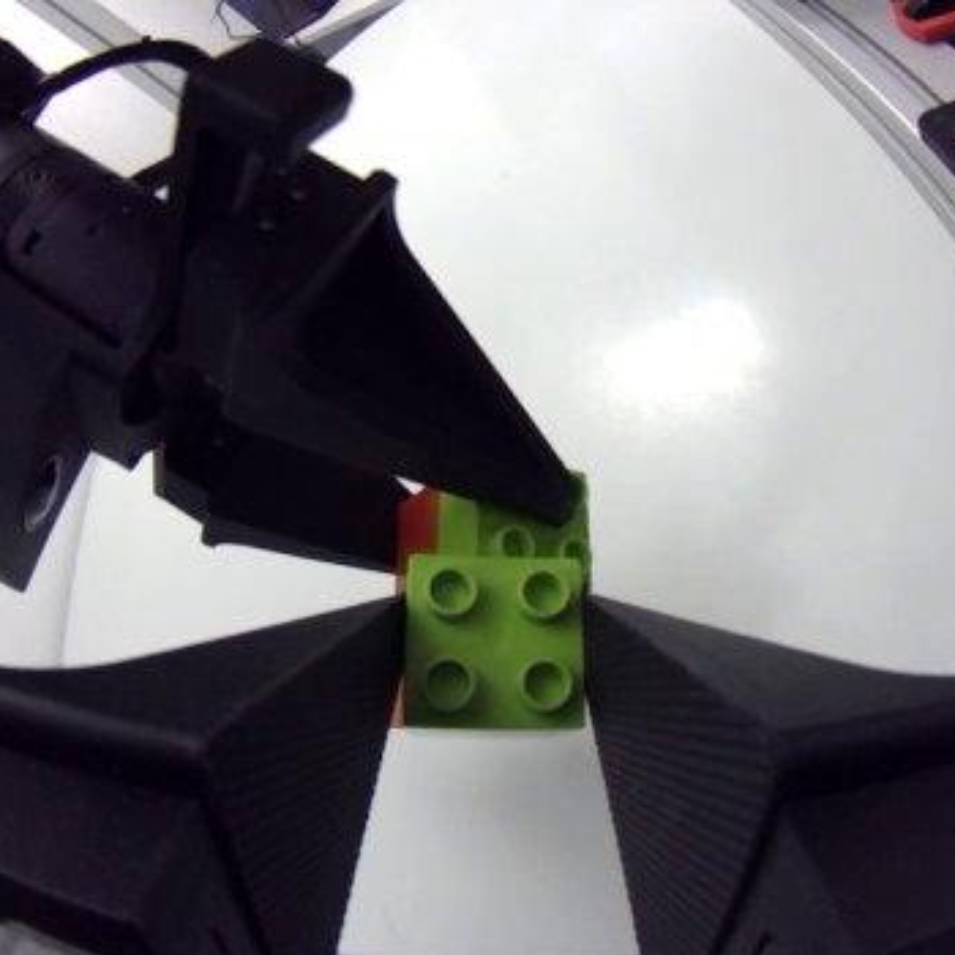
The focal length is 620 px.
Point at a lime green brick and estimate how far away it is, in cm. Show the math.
Position in the image: (495, 609)
Opposite edges: (493, 557), (493, 727)
Size in pixels = 727 - 557 = 170 px
Actual size ≈ 2.9 cm
Depth = focal length · actual size / size in pixels = 620 · 2.9 / 170 = 10.6 cm
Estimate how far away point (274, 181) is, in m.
0.094
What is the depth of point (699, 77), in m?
0.314
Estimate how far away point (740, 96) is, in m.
0.288
